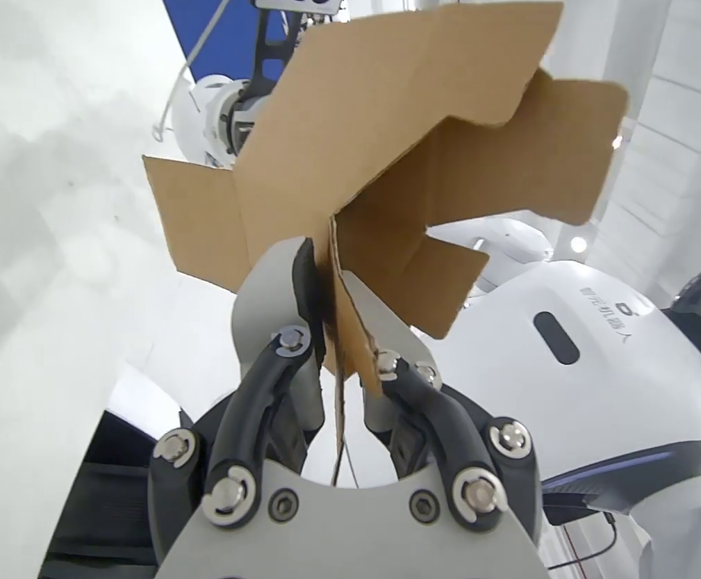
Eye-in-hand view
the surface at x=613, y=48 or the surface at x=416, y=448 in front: surface at x=416, y=448
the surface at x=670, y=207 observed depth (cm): 393.0
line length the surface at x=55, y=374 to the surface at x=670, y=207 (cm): 577.5
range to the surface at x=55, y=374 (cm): 23.5
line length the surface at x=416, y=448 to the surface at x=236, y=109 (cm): 27.4
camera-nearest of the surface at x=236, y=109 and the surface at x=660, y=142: surface at x=236, y=109
